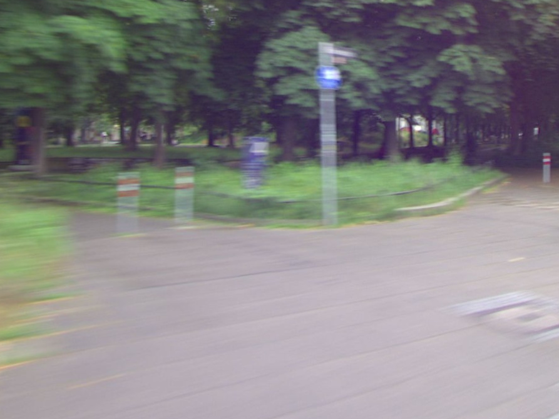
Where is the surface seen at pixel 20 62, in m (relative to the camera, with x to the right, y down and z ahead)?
(-5.84, -3.23, 14.43)

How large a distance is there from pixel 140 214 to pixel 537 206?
26.4ft

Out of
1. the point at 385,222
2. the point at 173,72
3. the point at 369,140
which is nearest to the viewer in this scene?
the point at 385,222

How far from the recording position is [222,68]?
25.5 metres

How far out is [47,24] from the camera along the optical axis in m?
14.8

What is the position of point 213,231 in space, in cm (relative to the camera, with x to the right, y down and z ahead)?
(-101, 33, 1005)

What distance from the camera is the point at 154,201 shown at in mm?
13189

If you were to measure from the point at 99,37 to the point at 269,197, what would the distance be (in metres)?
5.87

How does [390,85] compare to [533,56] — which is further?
[533,56]

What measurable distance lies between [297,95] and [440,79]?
5426 mm

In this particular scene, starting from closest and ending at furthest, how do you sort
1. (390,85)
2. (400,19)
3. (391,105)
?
(400,19) < (390,85) < (391,105)

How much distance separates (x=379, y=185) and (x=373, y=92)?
9252 mm

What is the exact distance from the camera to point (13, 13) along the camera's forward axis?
49.3 ft

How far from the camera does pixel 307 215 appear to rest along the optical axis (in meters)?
11.5

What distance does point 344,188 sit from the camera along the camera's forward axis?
472 inches

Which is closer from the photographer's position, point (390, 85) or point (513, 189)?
point (513, 189)

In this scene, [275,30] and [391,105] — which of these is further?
[391,105]

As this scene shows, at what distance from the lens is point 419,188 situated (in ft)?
40.8

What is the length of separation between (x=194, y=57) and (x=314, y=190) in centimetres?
1221

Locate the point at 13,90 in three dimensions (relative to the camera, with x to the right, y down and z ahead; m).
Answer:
(-6.16, -2.69, 14.91)

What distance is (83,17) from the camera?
48.9 ft

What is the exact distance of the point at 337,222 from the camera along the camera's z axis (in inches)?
439

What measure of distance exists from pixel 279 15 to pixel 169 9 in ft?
20.1
